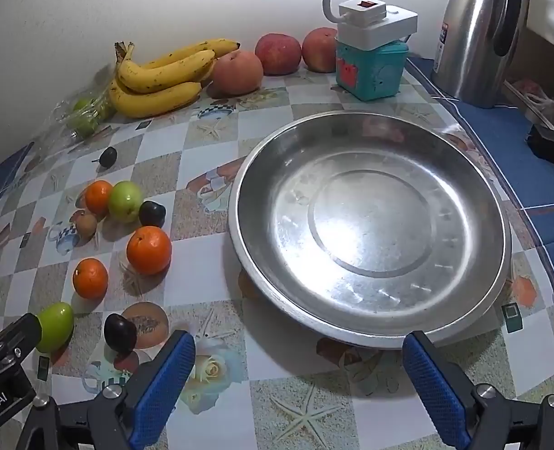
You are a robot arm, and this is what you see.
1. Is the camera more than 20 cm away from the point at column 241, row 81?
yep
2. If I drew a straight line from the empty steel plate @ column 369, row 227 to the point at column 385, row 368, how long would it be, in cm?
The distance of the empty steel plate @ column 369, row 227 from the point at column 385, row 368 is about 11.3 cm.
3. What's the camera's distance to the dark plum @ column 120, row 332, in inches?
Seen from the camera, the dark plum @ column 120, row 332 lies at a depth of 6.8 in.
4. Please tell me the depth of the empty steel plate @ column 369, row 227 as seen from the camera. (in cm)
In this image, the depth of the empty steel plate @ column 369, row 227 is roughly 22.1 cm.
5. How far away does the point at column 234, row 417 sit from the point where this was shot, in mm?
The point at column 234, row 417 sits 149 mm from the camera.
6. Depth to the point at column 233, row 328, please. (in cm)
The distance from the camera to the point at column 233, row 328 is 18.5 cm.
